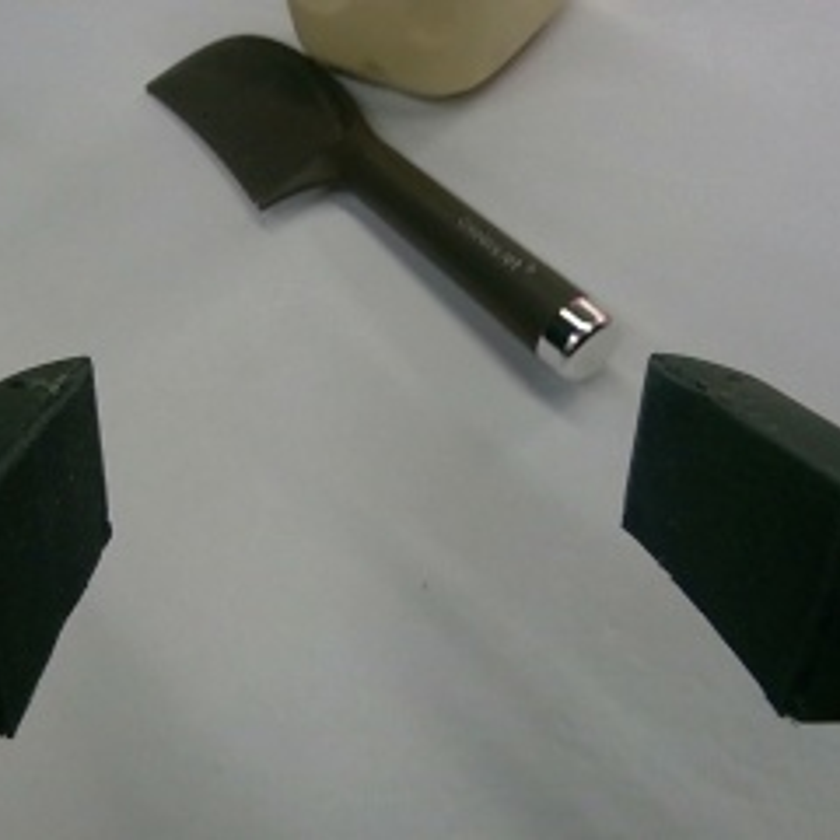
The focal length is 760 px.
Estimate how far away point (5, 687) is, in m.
0.07
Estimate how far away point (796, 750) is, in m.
0.14
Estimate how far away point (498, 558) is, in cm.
17.3
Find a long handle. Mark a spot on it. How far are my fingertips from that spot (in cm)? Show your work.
Where the fingertips would meet: at (373, 464), depth ≈ 11.2 cm
Long handle: at (547, 313), depth ≈ 18.3 cm
Ahead = object depth - fingertip depth = 18.3 - 11.2 = 7.1 cm
Right of the fingertips ≈ 4.7 cm
Down from the fingertips ≈ -3.2 cm
Distance = √(ahead² + right² + down²) = √(7.1² + 4.7² + (-3.2)²) = 9.1 cm
